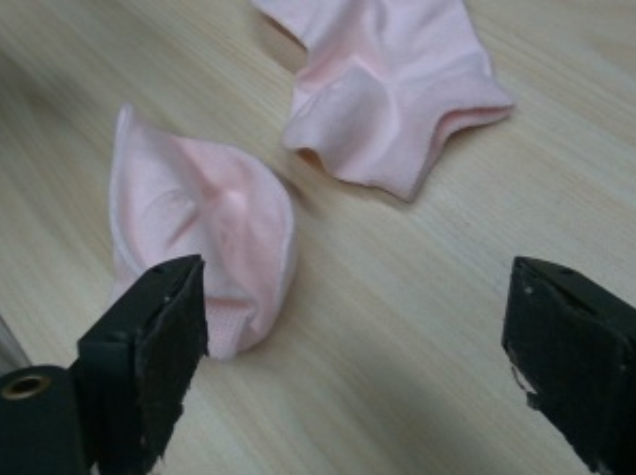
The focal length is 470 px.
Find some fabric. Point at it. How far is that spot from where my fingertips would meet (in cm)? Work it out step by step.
Where the fingertips would meet: at (350, 283), depth ≈ 11.2 cm
Fabric: at (399, 86), depth ≈ 18.8 cm
Ahead = object depth - fingertip depth = 18.8 - 11.2 = 7.6 cm
Right of the fingertips ≈ 2.6 cm
Down from the fingertips ≈ -7.5 cm
Total distance = √(ahead² + right² + down²) = √(7.6² + 2.6² + (-7.5)²) = 11.0 cm
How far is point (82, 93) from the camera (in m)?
0.22
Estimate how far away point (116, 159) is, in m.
0.16
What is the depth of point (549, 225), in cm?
16.1
